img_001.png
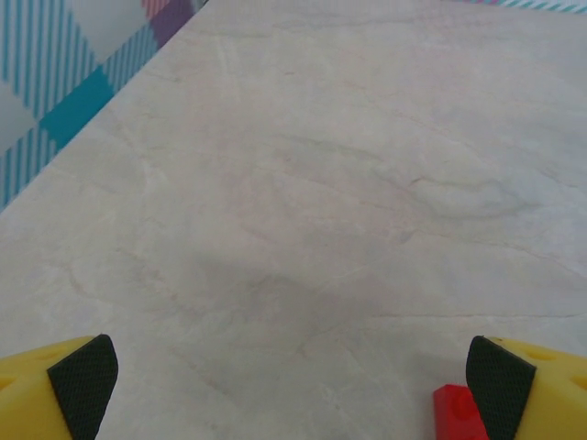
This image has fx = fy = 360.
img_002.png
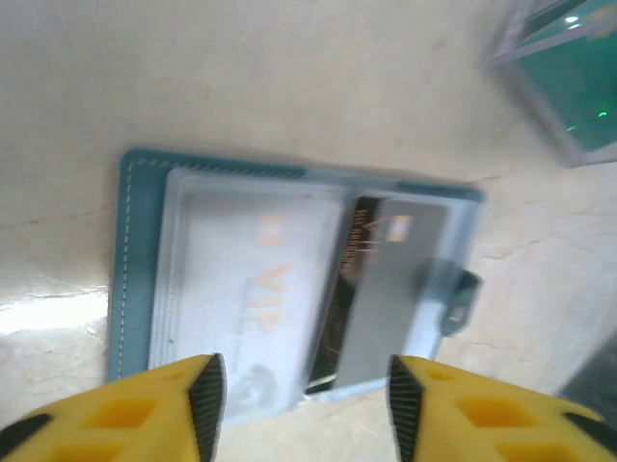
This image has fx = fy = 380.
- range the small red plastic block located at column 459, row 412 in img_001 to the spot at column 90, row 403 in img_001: 12.9 cm.
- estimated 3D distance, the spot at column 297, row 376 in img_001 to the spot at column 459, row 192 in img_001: 14.7 cm.
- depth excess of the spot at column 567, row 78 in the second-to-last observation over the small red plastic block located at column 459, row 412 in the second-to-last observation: 13.8 cm.
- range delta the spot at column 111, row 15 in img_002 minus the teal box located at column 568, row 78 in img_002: -6.5 cm.
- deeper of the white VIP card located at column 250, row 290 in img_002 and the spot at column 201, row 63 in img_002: The white VIP card located at column 250, row 290 in img_002.
